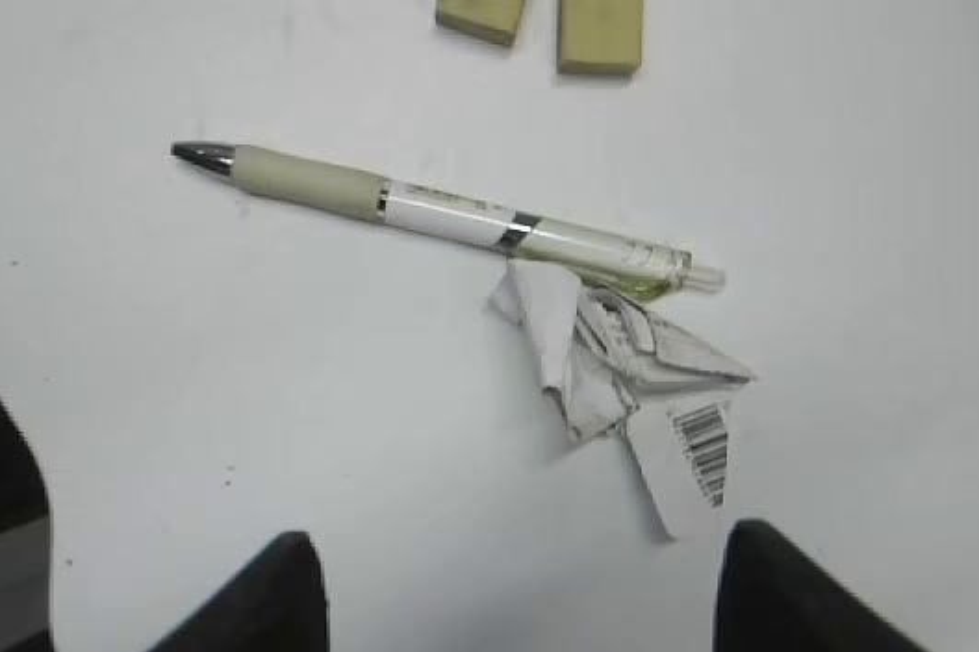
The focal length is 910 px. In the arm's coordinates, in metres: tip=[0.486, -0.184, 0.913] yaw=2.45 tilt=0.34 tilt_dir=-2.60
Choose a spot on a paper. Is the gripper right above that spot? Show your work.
Paper: at (625, 371)
Where the gripper would land: (464, 450)
Offset right in the picture ~ 0.043 m
Offset up in the picture ~ 0.022 m
Picture right, in the arm's axes = (cos(yaw), sin(yaw)) = (cos(2.45), sin(2.45)) = (-0.770, 0.638)
Picture up, in the arm's axes = (-sin(yaw), cos(yaw)) = (-0.638, -0.770)
Move = offset right * picture right + offset up * picture up = 0.043 * (-0.770, 0.638) + 0.022 * (-0.638, -0.770) = (-0.047, 0.010) m
Target = tip + move = (0.486, -0.184) + (-0.047, 0.010) = (0.439, -0.174) m
Distance to move = sqrt((-0.047)**2 + 0.010**2) = 0.048 m
Lined up (within 0.02 m)? 0.048 >= 0.02, so no
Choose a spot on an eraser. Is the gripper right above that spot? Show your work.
Eraser: at (599, 41)
Where the gripper would land: (464, 450)
Offset right in the picture ~ 0.035 m
Offset up in the picture ~ 0.107 m
Picture right, in the arm's axes = (cos(yaw), sin(yaw)) = (cos(2.45), sin(2.45)) = (-0.770, 0.638)
Picture up, in the arm's axes = (-sin(yaw), cos(yaw)) = (-0.638, -0.770)
Move = offset right * picture right + offset up * picture up = 0.035 * (-0.770, 0.638) + 0.107 * (-0.638, -0.770) = (-0.095, -0.060) m
Target = tip + move = (0.486, -0.184) + (-0.095, -0.060) = (0.391, -0.244) m
Distance to move = sqrt((-0.095)**2 + (-0.060)**2) = 0.112 m
Lined up (within 0.02 m)? 0.112 >= 0.02, so no
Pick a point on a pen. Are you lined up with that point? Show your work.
Pen: at (646, 269)
Where the gripper would land: (464, 450)
Offset right in the picture ~ 0.050 m
Offset up in the picture ~ 0.049 m
Picture right, in the arm's axes = (cos(yaw), sin(yaw)) = (cos(2.45), sin(2.45)) = (-0.770, 0.638)
Picture up, in the arm's axes = (-sin(yaw), cos(yaw)) = (-0.638, -0.770)
Move = offset right * picture right + offset up * picture up = 0.050 * (-0.770, 0.638) + 0.049 * (-0.638, -0.770) = (-0.070, -0.006) m
Target = tip + move = (0.486, -0.184) + (-0.070, -0.006) = (0.416, -0.190) m
Distance to move = sqrt((-0.070)**2 + (-0.006)**2) = 0.070 m
Lined up (within 0.02 m)? 0.070 >= 0.02, so no
